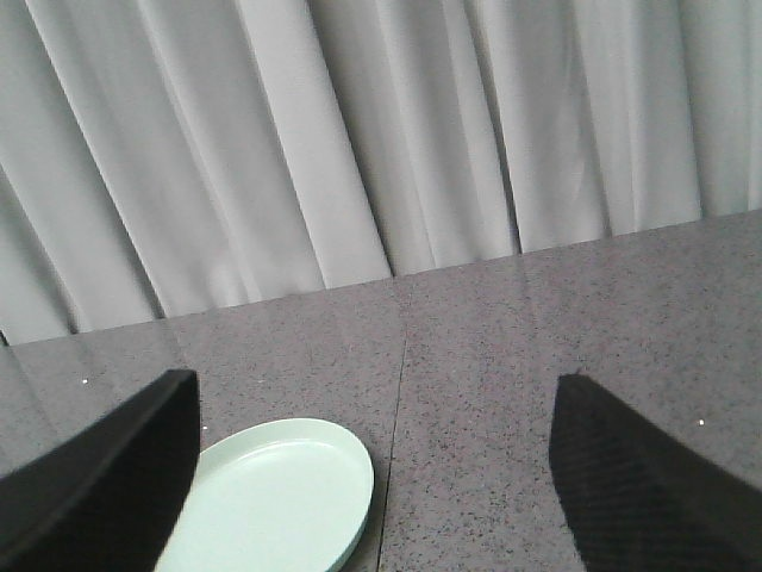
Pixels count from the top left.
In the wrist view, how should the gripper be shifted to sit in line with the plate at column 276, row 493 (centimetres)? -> left by 7.9 cm, down by 26.2 cm
